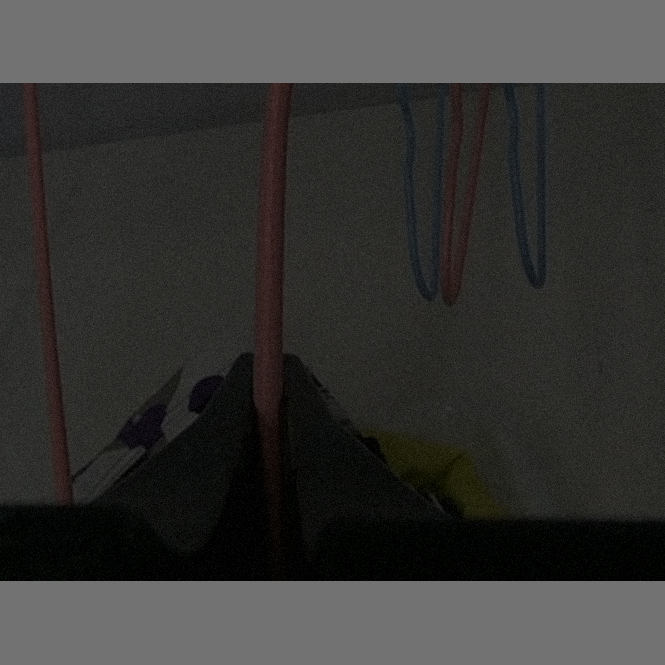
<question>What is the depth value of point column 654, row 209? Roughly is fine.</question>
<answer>657 mm</answer>
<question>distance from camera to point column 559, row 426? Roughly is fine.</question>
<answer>580 mm</answer>
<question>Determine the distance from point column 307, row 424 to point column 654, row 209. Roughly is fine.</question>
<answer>626 mm</answer>
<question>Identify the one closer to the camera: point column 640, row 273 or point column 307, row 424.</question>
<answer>Point column 307, row 424</answer>
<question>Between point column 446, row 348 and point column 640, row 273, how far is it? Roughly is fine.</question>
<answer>165 mm</answer>
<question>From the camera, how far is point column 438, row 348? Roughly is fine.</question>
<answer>645 mm</answer>
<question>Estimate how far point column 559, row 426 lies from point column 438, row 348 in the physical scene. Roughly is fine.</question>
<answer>117 mm</answer>
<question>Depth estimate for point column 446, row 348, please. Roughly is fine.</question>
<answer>643 mm</answer>
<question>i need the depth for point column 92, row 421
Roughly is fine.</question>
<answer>713 mm</answer>
